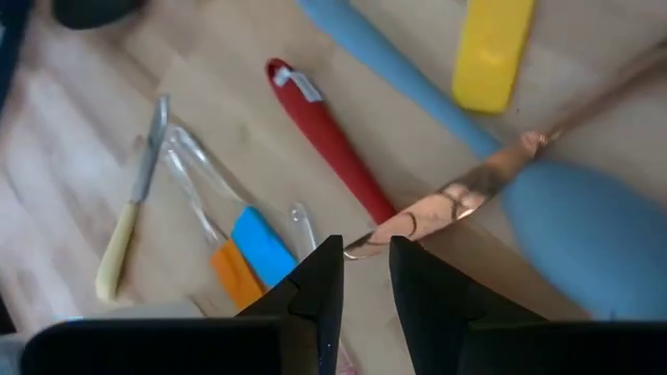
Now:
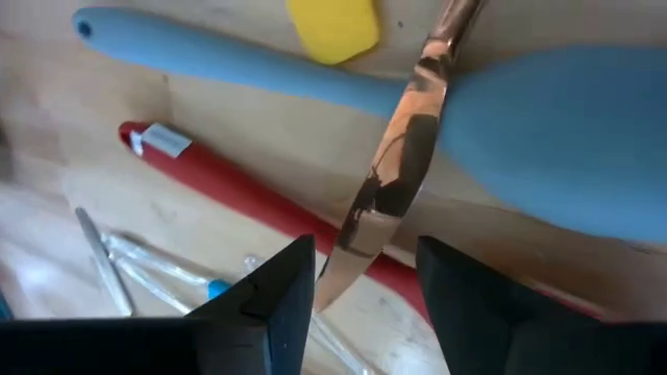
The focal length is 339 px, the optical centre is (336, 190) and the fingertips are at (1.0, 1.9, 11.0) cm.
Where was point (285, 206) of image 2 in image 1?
[366, 177]
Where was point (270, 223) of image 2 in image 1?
[349, 183]
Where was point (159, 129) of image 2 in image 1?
[304, 78]
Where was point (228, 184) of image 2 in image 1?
[335, 141]
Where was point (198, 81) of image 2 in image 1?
[355, 65]
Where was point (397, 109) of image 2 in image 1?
[486, 159]
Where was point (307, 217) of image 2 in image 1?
[377, 192]
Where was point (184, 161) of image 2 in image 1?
[312, 109]
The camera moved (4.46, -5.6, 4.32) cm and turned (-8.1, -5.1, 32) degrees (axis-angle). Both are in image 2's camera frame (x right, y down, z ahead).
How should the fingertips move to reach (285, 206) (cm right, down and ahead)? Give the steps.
Same point in image 1: (366, 177)
Lens distortion: small
With the camera's turn undone = (366, 177) rotated by (8.1, 5.1, -32) degrees = (371, 108)
Shift in y = 108 − 206 = -98 px
Pixels from centre = 108 − 190 = -82 px
Depth = (focal length × move down − pixels from centre × move ahead) ÷ shift = (339 × (-5.6) − (-82) × 4.32) ÷ (-98) = (-1898.4 − (-354.24)) ÷ (-98) = -1544.16 ÷ (-98) = 15.8 cm
Right of the camera = (x − centre x) × depth ÷ focal length = (285 − 336) × 15.8 ÷ 339 = -2.4 cm
Down from the camera = (y − centre y) × depth ÷ focal length = (206 − 190) × 15.8 ÷ 339 = 0.7 cm
From the fingertips = (right, down, depth) − fingertips = (-2.4, 0.7, 15.8) − (1.0, 1.9, 11.0) = (-3.4, -1.2, 4.8) cm
Between the fingers? no
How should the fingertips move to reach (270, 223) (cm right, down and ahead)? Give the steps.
Same point in image 1: (349, 183)
Lens distortion: small
With the camera's turn undone = (349, 183) rotated by (8.1, 5.1, -32) degrees = (359, 123)
Shift in y = 123 − 223 = -100 px
Pixels from centre = 123 − 190 = -67 px
Depth = (focal length × move down − pixels from centre × move ahead) ÷ shift = (339 × (-5.6) − (-67) × 4.32) ÷ (-100) = (-1898.4 − (-289.44)) ÷ (-100) = -1608.96 ÷ (-100) = 16.1 cm
Right of the camera = (x − centre x) × depth ÷ focal length = (270 − 336) × 16.1 ÷ 339 = -3.1 cm
Down from the camera = (y − centre y) × depth ÷ focal length = (223 − 190) × 16.1 ÷ 339 = 1.6 cm
From the fingertips = (right, down, depth) − fingertips = (-3.1, 1.6, 16.1) − (1.0, 1.9, 11.0) = (-4.1, -0.3, 5.1) cm
Between the fingers? no
